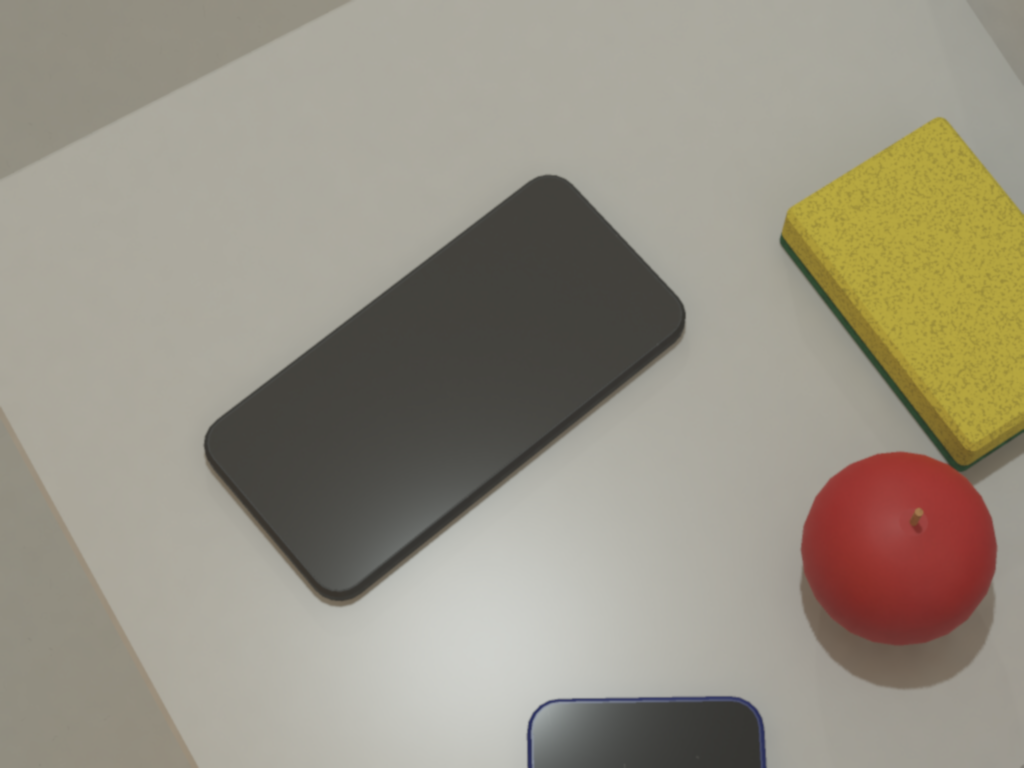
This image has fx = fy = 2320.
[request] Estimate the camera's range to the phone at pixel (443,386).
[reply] 78.0 centimetres
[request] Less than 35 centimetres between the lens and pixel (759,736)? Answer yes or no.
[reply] no
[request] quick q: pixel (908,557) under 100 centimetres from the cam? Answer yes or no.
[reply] yes
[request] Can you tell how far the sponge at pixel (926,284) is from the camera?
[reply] 77.7 centimetres
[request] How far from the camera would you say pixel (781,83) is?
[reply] 83.1 centimetres
